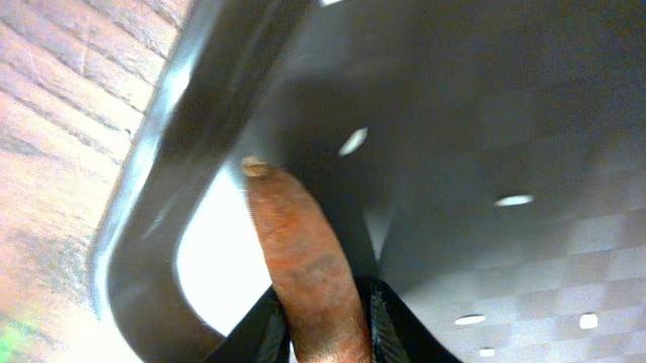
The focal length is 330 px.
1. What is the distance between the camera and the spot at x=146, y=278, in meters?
0.094m
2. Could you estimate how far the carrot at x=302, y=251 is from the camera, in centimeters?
7.5cm
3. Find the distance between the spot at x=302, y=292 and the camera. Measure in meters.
0.075m
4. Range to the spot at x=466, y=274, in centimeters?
9.4cm
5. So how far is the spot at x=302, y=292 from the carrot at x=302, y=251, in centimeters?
1.0cm
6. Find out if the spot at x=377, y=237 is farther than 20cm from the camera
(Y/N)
N
